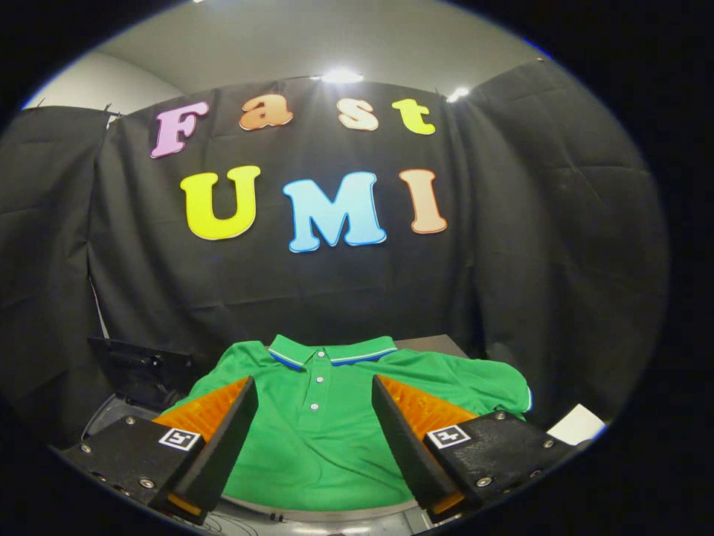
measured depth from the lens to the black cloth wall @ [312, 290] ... 87.6 cm.
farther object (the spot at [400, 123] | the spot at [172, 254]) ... The spot at [400, 123].
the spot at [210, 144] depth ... 76.8 cm.
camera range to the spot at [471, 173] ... 86.5 cm.
